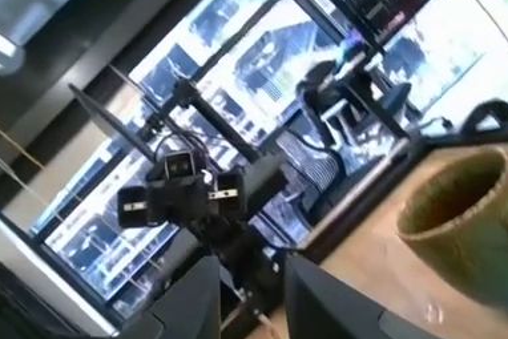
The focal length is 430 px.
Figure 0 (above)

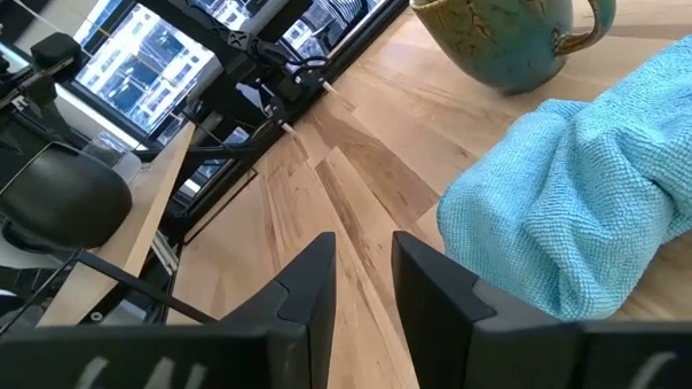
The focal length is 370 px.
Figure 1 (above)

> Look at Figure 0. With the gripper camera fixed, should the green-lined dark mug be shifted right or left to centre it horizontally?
Left
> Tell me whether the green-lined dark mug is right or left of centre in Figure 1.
Right
